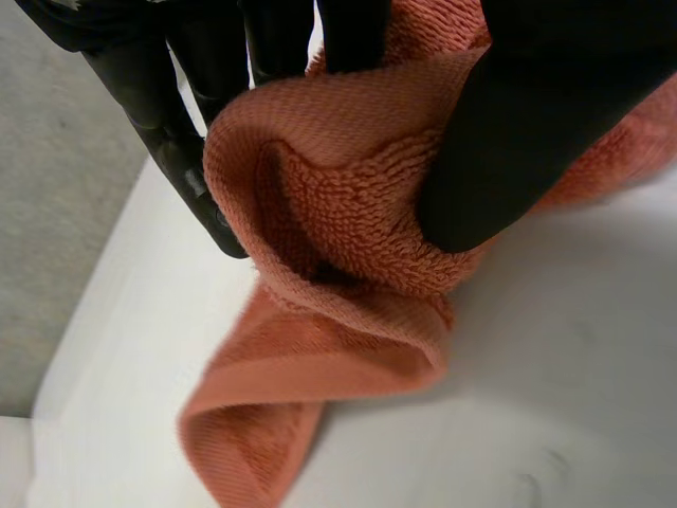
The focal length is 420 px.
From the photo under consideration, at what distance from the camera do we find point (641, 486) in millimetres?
90

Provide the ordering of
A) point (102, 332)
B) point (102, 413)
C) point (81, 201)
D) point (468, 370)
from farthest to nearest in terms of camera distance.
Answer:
point (81, 201) > point (102, 332) > point (102, 413) > point (468, 370)

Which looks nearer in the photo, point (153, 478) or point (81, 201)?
point (153, 478)

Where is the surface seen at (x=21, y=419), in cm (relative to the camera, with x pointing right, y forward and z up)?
(-38.5, 49.9, -19.7)

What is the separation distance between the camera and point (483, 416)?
0.388 feet

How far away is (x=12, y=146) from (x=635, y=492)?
0.598m

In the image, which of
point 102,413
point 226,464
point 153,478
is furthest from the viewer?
point 102,413

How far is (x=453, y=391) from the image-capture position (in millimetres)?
127

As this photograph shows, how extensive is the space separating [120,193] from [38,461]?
31.8cm

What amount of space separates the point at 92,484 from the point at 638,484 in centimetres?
33.5

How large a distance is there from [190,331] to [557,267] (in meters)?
0.223

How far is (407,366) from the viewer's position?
127mm

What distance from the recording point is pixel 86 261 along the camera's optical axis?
1.760 ft

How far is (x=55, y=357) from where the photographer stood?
1.732 ft

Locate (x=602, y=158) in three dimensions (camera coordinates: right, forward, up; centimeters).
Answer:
(7.0, 11.0, 2.7)

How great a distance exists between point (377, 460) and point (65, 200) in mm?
527

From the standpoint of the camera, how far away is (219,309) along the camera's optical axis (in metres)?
0.253

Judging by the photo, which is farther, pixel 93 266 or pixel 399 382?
pixel 93 266

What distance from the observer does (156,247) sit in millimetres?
389

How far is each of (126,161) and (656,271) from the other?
579 millimetres

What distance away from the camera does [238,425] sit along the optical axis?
16.1cm

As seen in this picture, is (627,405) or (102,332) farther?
(102,332)

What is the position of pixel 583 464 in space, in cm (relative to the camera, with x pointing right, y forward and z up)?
(5.8, 9.8, -4.9)
